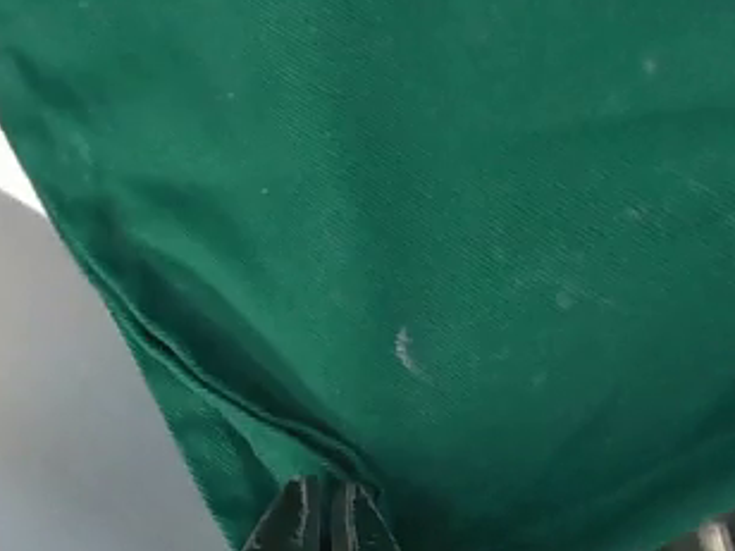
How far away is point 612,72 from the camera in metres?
0.194

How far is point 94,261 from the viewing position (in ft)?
0.698

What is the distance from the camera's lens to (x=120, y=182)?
0.212 m

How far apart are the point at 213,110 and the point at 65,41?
3.8 cm

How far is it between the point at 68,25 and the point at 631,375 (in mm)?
148

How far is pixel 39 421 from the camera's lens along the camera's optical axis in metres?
0.379

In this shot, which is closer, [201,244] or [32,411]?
[201,244]

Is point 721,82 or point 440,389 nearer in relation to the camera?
point 721,82

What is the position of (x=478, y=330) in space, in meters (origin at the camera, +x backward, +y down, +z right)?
(-0.209, 0.013, 0.024)

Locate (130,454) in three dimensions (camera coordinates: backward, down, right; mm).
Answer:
(-369, 72, -95)

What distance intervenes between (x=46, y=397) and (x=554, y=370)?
0.230 meters

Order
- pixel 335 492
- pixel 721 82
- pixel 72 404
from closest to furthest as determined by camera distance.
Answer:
pixel 335 492
pixel 721 82
pixel 72 404

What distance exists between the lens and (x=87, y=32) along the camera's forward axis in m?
0.211

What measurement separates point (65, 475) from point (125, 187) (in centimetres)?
22.7

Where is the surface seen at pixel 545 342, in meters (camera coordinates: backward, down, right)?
(-0.209, 0.015, 0.039)

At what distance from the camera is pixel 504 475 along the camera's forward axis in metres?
0.213

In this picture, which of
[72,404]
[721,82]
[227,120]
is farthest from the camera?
[72,404]

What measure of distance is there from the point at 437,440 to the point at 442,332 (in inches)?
0.96

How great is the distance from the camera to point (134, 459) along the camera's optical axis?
0.371m

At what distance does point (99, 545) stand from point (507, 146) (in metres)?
0.314

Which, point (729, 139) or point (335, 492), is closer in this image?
point (335, 492)

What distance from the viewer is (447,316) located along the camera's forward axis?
209 mm

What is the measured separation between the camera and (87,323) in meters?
0.324
